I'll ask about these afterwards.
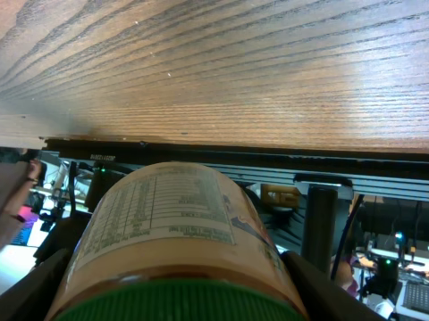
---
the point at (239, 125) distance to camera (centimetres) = 23
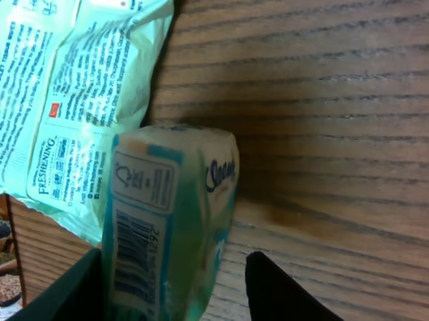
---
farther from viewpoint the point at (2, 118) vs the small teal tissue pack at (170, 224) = point at (2, 118)
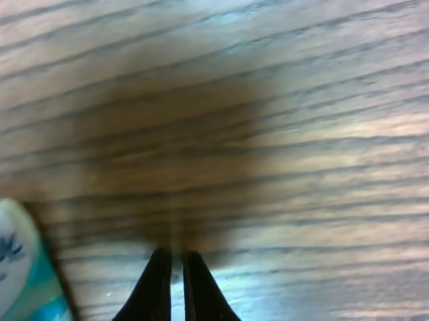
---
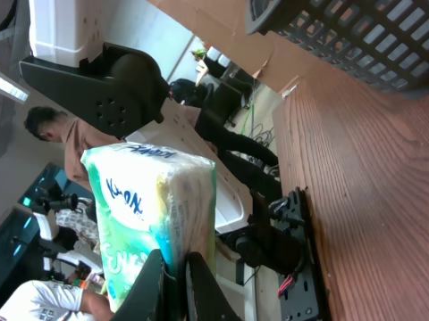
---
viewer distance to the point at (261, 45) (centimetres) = 81
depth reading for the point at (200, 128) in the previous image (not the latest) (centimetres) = 9
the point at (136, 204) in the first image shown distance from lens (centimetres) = 8
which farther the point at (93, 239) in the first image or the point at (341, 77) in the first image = point at (341, 77) in the first image
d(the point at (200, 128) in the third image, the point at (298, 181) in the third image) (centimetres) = 3
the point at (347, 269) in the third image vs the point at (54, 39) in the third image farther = point at (347, 269) in the third image
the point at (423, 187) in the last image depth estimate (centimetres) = 39
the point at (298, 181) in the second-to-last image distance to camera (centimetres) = 9
